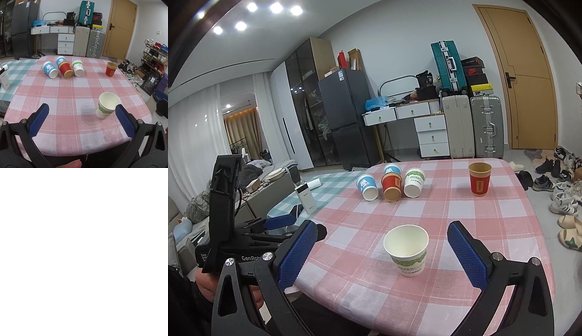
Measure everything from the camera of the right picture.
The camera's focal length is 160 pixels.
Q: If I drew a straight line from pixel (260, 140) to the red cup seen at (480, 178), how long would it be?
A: 5.10 m.
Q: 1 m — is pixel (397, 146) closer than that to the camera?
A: No.
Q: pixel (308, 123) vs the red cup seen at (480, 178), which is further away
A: Pixel (308, 123).
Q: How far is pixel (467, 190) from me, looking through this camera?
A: 0.46 m.
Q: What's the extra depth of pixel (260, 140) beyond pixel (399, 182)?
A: 3.03 m.
